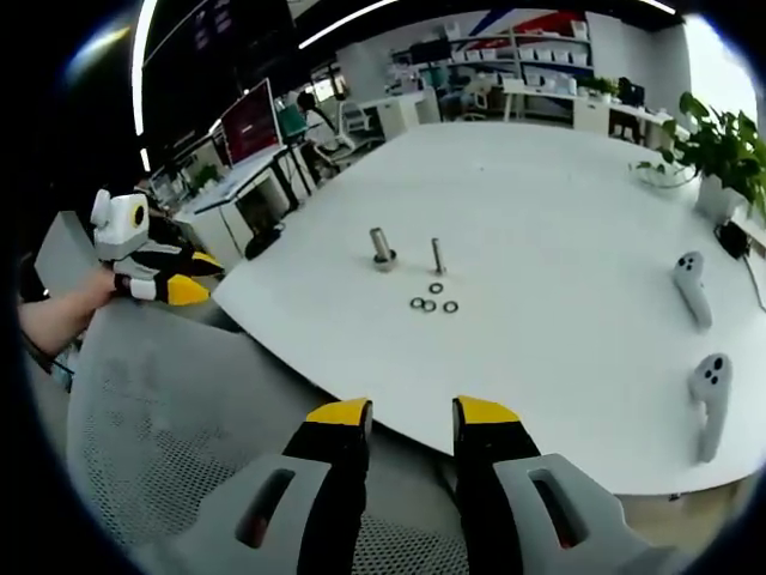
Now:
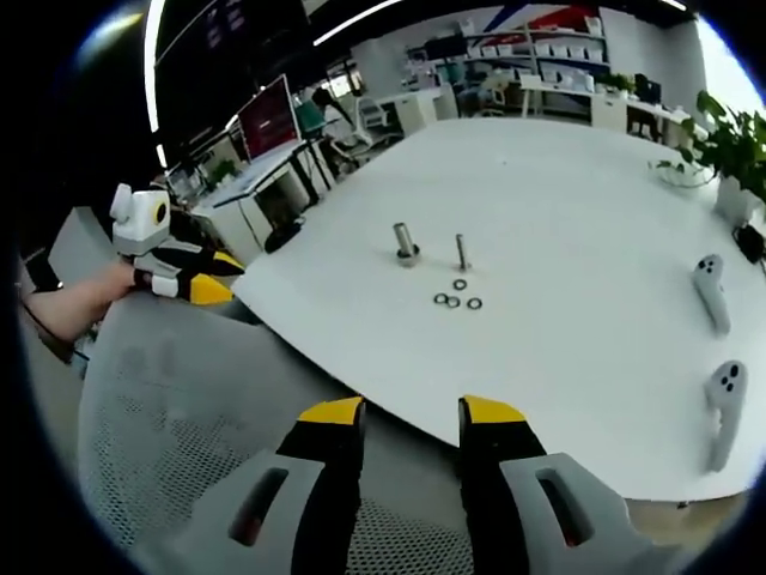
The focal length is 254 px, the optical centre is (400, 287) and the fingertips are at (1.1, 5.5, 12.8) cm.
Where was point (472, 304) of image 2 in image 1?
[448, 307]
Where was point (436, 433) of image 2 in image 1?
[416, 438]
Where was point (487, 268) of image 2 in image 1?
[463, 273]
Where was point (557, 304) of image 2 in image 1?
[534, 307]
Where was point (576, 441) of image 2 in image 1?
[565, 442]
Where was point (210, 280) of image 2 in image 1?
[187, 281]
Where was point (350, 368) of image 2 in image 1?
[330, 376]
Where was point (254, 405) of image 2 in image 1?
[236, 414]
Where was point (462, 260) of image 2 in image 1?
[438, 264]
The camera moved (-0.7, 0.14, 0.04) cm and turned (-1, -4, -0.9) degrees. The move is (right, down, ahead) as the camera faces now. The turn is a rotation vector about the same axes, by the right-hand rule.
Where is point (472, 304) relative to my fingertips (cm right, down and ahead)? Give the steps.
Same point in image 1: (448, 307)
Lens distortion: small
Without the rotation = (448, 307) rotated by (1, 4, 0.9) degrees = (466, 304)
Disparity in x = 466 - 472 = -6 px, too small to triangulate
Depth by eye ≈ 30.8 cm
Right of the camera ≈ 9.0 cm
Down from the camera ≈ 2.0 cm
Offset = (right, down, depth) - fingertips = (9.0, 2.0, 30.8) - (1.1, 5.5, 12.8) = (7.9, -3.5, 18.0) cm
Between the fingers? no
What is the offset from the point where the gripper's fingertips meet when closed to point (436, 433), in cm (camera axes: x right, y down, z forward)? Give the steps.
Same point in image 1: (416, 438)
Lens distortion: too large to triangulate
Depth by eye ≈ 21.7 cm
Right of the camera ≈ 3.5 cm
Down from the camera ≈ 14.2 cm
Offset = (right, down, depth) - fingertips = (3.5, 14.2, 21.7) - (1.1, 5.5, 12.8) = (2.4, 8.7, 8.9) cm
Between the fingers? no
